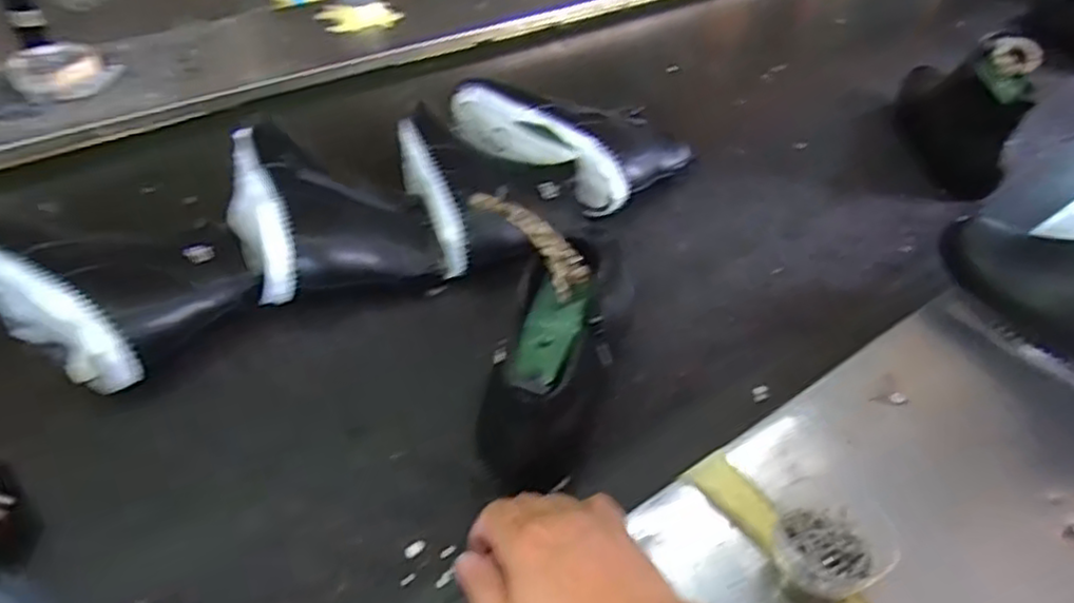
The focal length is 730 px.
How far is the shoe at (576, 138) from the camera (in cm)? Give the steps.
Opposite edges: (450, 96), (684, 167)
Actual size across the view: about 26.6 cm
Size in pixels = sqrt((684 - 450)^2 + (167 - 96)^2) = 245 px
Depth = focal length * actual size / size in pixels = 730 * 26.6 / 245 = 79.3 cm
